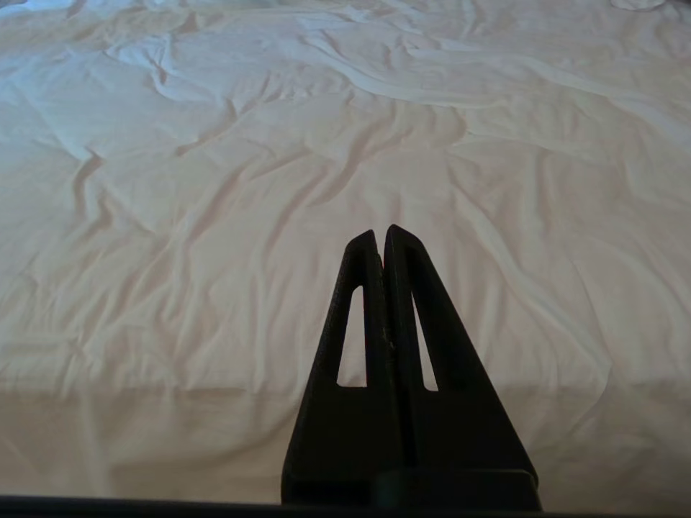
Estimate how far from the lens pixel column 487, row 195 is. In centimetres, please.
48.2 cm

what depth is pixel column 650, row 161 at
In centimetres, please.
52.2 cm

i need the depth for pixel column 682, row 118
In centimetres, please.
59.3 cm

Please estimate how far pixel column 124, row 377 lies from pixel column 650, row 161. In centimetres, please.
57.8 cm

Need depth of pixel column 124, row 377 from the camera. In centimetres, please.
36.5 cm

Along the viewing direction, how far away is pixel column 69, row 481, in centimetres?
39.6 cm

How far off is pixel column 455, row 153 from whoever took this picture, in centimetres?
54.6 cm

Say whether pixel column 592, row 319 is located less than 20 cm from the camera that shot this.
no

